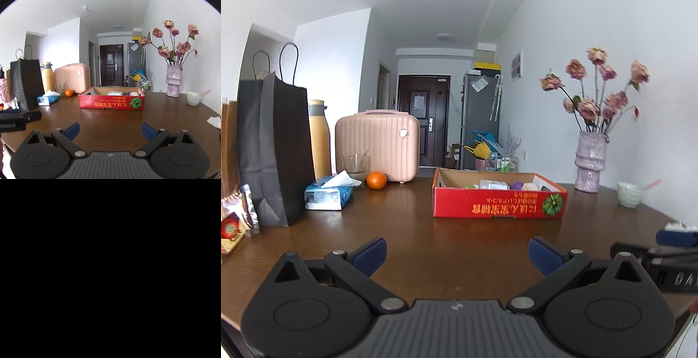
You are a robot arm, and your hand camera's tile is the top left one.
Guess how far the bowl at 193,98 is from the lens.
Depth: 46.9 cm.
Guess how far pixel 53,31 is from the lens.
Depth: 260.7 cm.
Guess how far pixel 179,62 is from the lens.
Depth: 77.9 cm.
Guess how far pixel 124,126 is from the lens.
Depth: 35.0 cm.
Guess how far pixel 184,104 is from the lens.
Depth: 51.6 cm.
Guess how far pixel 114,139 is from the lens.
Depth: 28.6 cm.
